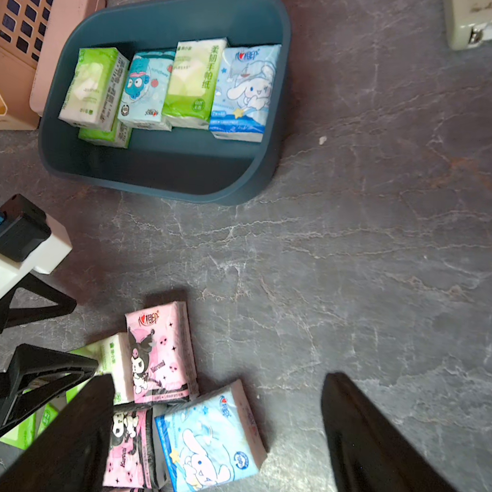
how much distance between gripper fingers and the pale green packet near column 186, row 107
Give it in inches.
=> 9.5 in
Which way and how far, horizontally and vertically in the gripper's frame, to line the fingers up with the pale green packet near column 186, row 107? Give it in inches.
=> left: 1.1 in; up: 1.6 in
